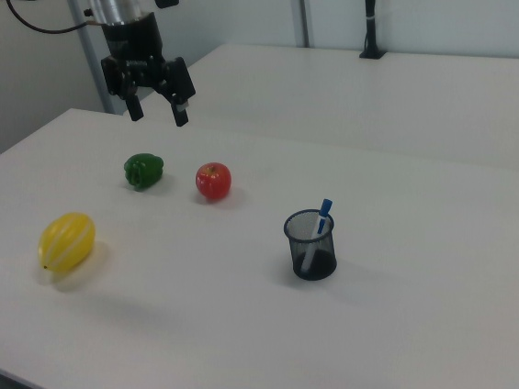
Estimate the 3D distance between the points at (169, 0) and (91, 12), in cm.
11.0
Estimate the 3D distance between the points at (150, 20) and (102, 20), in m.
0.06
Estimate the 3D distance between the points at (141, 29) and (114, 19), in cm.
3.8
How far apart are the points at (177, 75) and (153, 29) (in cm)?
7.2
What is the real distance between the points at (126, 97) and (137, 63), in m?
0.07
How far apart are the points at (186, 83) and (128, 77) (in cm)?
8.9
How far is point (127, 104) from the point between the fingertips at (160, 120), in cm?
5.8
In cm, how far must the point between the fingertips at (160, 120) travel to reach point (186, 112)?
5.9
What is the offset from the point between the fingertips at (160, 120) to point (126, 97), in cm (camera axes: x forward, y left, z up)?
-1.0, 5.0, 3.5
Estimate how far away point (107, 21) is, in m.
0.75
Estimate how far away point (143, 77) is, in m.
0.81
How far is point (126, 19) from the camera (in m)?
0.75
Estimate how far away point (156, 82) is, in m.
0.81
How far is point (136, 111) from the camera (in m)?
0.89
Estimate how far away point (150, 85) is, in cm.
81.8
